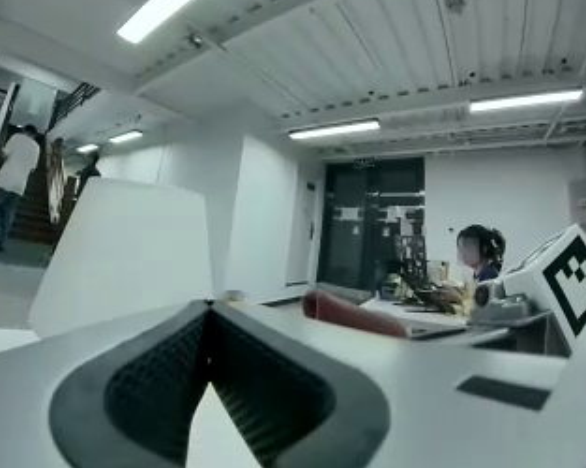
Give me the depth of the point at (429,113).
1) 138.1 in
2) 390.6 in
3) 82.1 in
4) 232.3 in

1) 138.1 in

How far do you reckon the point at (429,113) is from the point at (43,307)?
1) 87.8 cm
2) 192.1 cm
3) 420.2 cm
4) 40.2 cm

3) 420.2 cm

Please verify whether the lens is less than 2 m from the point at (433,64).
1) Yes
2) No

2) No

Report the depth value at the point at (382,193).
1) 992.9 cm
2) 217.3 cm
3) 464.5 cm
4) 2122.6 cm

3) 464.5 cm

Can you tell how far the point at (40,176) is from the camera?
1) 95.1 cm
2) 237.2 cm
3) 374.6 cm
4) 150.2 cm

3) 374.6 cm

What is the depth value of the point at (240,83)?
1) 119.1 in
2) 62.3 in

1) 119.1 in

